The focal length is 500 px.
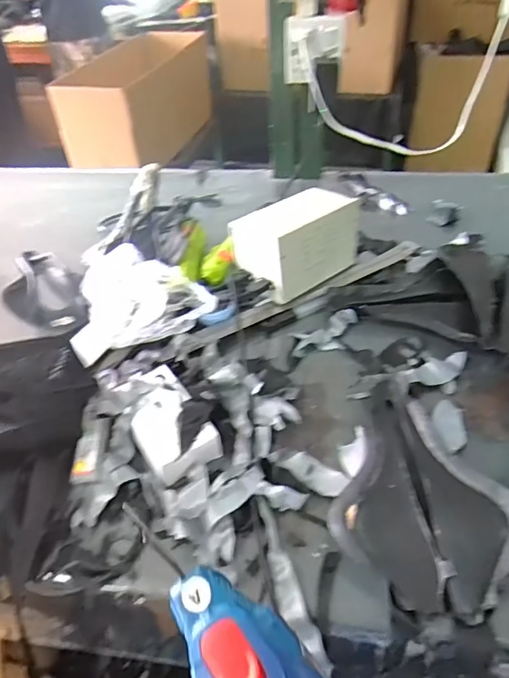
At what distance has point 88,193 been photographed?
1.038 metres

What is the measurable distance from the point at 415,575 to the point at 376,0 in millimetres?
2519

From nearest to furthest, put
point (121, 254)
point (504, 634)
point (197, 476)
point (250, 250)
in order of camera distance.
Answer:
1. point (504, 634)
2. point (197, 476)
3. point (121, 254)
4. point (250, 250)

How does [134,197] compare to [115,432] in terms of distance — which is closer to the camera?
[115,432]

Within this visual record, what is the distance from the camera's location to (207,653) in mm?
157

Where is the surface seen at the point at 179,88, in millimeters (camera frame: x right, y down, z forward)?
(-331, -1103, 2189)

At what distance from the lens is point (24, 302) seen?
0.650 metres

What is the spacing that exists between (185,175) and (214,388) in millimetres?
601

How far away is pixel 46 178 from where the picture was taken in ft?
3.580

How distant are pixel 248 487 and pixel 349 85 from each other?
2503 millimetres

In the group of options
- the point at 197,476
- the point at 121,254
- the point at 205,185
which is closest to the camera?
the point at 197,476

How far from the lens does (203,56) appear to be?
2161mm

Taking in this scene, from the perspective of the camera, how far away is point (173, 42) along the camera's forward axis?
2.508m

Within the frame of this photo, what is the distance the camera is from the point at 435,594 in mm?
382

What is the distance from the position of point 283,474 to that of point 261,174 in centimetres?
71.2

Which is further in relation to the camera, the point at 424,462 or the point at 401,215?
the point at 401,215

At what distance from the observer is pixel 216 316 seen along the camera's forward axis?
0.624 metres

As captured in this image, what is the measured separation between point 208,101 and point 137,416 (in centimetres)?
213.5

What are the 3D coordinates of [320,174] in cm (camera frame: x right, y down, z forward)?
(13.2, -33.1, 100.4)

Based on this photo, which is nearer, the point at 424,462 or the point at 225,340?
the point at 424,462

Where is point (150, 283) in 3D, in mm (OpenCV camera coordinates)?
(-131, -70, 624)

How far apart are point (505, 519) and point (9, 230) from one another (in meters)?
0.923

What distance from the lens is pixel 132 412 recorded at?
50.5cm
